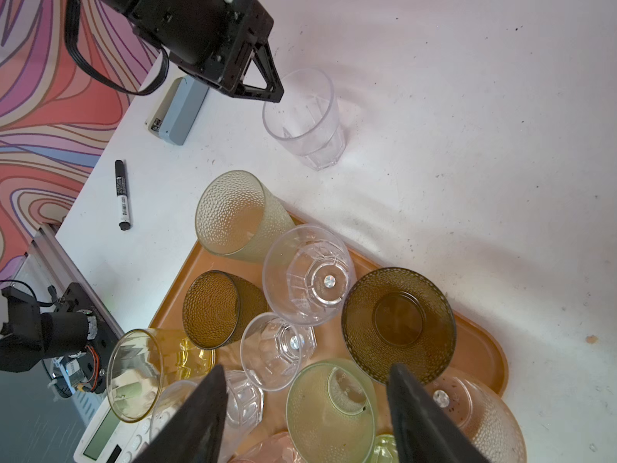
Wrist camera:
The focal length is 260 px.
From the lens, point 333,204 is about 0.332 m away.
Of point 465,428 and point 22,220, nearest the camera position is point 465,428.
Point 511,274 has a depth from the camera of 0.251 m.
